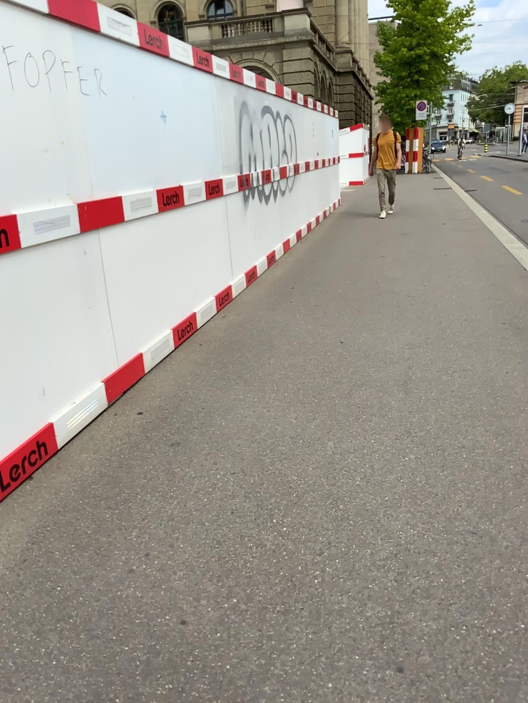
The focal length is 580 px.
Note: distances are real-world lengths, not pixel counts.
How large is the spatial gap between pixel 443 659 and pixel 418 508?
0.72 meters

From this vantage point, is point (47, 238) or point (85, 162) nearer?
point (47, 238)

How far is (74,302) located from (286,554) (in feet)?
5.58

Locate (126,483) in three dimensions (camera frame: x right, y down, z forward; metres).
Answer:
(-0.60, 0.58, 2.53)

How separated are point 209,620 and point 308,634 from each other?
0.99ft

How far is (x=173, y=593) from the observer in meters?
1.89

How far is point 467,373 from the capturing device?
361 centimetres

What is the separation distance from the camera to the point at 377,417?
3066 mm

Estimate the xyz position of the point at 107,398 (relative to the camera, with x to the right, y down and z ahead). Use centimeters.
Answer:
(-89, 28, 330)

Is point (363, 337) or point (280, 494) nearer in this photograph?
point (280, 494)

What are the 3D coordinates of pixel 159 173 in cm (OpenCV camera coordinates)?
(-72, -120, 397)

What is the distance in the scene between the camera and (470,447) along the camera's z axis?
274cm

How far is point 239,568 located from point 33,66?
231 cm

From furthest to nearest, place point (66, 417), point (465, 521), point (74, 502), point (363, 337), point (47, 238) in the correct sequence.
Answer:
point (363, 337)
point (66, 417)
point (47, 238)
point (74, 502)
point (465, 521)

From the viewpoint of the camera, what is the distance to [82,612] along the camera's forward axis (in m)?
1.82

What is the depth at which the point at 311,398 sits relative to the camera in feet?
10.9

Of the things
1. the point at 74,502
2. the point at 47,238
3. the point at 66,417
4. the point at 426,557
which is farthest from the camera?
the point at 66,417

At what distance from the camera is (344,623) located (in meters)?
1.75

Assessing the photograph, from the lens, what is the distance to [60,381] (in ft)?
9.43

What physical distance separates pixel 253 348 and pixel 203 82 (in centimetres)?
226

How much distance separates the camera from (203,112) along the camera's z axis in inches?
187

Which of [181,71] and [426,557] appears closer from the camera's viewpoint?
[426,557]

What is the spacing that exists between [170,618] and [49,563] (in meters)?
0.54
